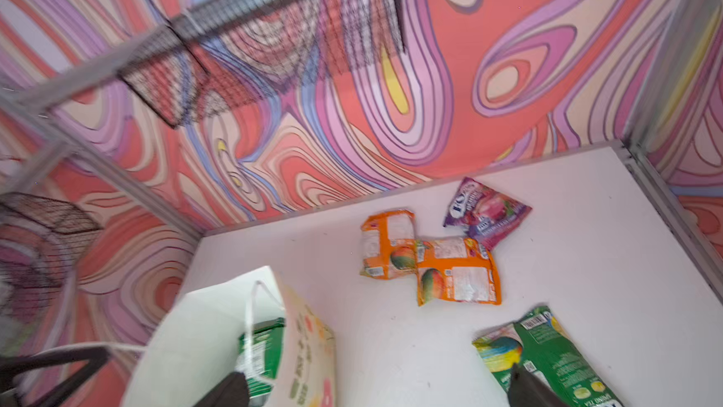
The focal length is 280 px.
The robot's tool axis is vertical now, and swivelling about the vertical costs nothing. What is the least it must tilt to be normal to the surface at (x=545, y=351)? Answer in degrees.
12 deg
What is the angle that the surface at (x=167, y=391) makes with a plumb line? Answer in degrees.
13 deg
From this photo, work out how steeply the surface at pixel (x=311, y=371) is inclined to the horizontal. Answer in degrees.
80 deg
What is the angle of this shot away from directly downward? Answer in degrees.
46 deg
